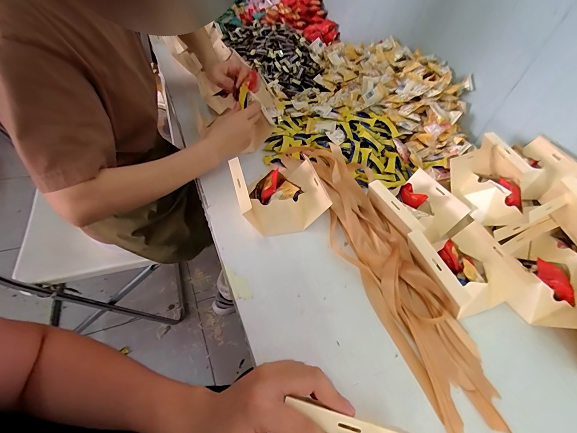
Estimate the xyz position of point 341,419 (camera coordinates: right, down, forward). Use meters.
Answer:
(0.049, 0.190, 0.277)

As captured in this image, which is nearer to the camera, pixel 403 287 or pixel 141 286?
pixel 403 287

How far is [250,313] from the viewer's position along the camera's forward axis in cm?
40.6

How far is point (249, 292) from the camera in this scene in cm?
42.7

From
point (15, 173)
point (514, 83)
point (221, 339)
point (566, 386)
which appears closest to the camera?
point (566, 386)

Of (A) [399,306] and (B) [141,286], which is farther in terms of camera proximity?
(B) [141,286]

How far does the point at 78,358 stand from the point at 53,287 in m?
0.473

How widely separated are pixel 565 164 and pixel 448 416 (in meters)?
0.543

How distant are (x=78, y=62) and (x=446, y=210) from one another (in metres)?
0.644

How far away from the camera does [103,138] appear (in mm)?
438

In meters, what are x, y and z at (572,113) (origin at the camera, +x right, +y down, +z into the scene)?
(0.570, -0.207, 0.594)

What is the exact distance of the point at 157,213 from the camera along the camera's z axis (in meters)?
0.689

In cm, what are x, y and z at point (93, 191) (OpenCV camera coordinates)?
(-28.4, -3.6, 43.0)

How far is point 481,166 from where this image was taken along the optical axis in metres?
0.607

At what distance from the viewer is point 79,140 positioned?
412 mm

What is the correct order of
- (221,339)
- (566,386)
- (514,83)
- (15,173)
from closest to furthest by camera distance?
(566,386) < (514,83) < (221,339) < (15,173)

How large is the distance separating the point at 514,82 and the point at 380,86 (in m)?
0.287

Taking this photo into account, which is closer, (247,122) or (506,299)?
(506,299)

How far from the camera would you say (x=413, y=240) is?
1.508ft

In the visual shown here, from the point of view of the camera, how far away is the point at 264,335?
39.3 centimetres

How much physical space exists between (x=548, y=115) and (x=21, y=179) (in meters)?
1.900

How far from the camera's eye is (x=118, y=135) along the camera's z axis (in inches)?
21.78

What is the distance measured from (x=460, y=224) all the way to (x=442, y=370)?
268 millimetres
